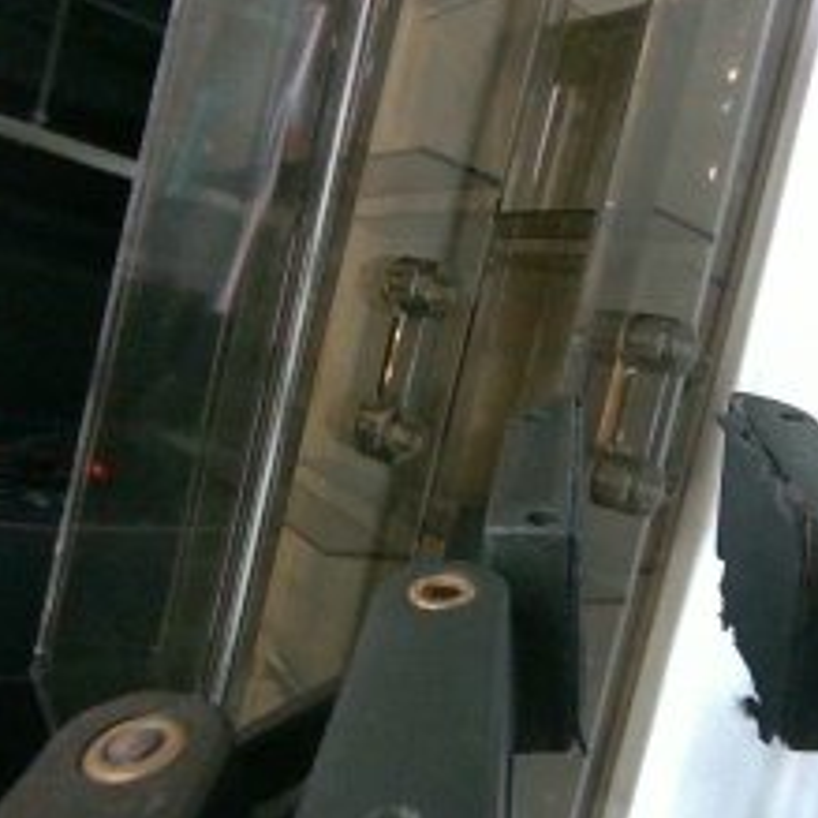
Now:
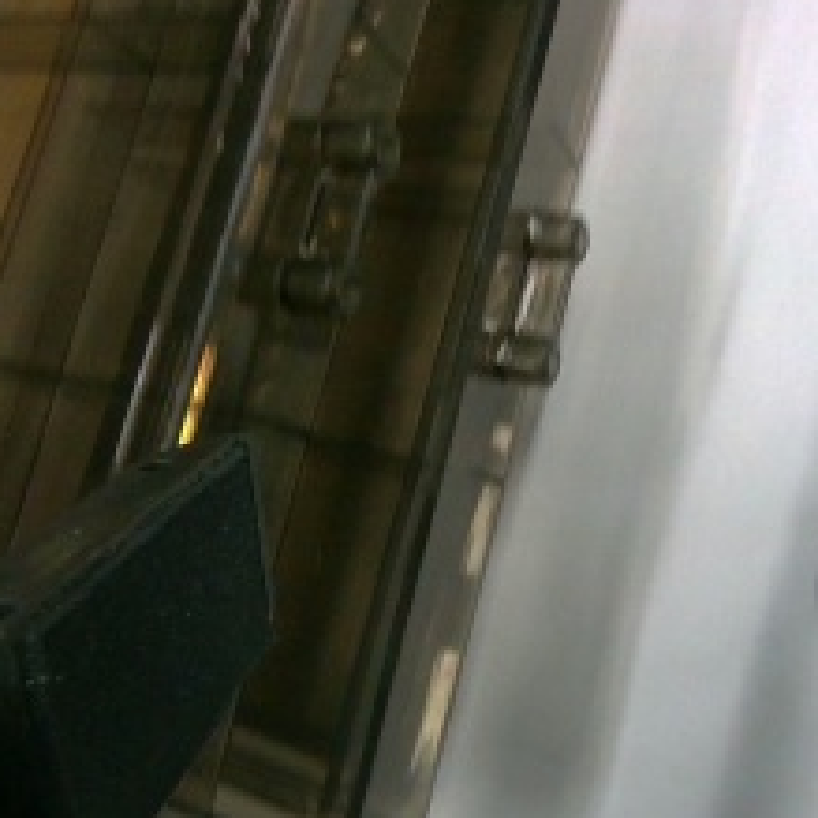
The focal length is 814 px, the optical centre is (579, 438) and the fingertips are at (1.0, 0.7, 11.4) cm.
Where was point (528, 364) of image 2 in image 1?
[614, 489]
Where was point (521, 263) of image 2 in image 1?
[618, 371]
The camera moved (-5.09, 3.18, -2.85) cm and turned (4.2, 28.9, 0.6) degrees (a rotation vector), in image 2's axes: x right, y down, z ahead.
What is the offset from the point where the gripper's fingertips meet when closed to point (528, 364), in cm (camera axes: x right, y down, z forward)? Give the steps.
In image 1: (614, 489)
Lens distortion: small
Corrected for the turn = (614, 489) rotated by (-4.2, -28.9, -0.6) degrees = (174, 562)
Shift in x = 174 - 528 = -354 px
Pixels from centre = 174 - 579 = -405 px
Depth = (focal length * move right - pixels from centre * move ahead) / shift = (814 * (-5.09) - (-405) * (-2.85)) / (-354) = (-4143.26 - 1154.25) / (-354) = -5297.51 / (-354) = 15.0 cm
Right of the camera = (x - centre x) * depth / focal length = (528 - 579) * 15.0 / 814 = -0.9 cm
Down from the camera = (y - centre y) * depth / focal length = (364 - 438) * 15.0 / 814 = -1.4 cm
Offset = (right, down, depth) - fingertips = (-0.9, -1.4, 15.0) - (1.0, 0.7, 11.4) = (-1.9, -2.1, 3.6) cm
Between the fingers? no
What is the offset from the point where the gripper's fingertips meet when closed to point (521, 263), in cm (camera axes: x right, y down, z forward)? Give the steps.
In image 1: (618, 371)
Lens distortion: small
Corrected for the turn = (618, 371) rotated by (-4.2, -28.9, -0.6) degrees = (179, 430)
Shift in x = 179 - 521 = -342 px
Pixels from centre = 179 - 579 = -400 px
Depth = (focal length * move right - pixels from centre * move ahead) / shift = (814 * (-5.09) - (-400) * (-2.85)) / (-342) = (-4143.26 - 1140) / (-342) = -5283.26 / (-342) = 15.4 cm
Right of the camera = (x - centre x) * depth / focal length = (521 - 579) * 15.4 / 814 = -1.1 cm
Down from the camera = (y - centre y) * depth / focal length = (263 - 438) * 15.4 / 814 = -3.3 cm
Offset = (right, down, depth) - fingertips = (-1.1, -3.3, 15.4) - (1.0, 0.7, 11.4) = (-2.1, -4.0, 4.0) cm
Between the fingers? no
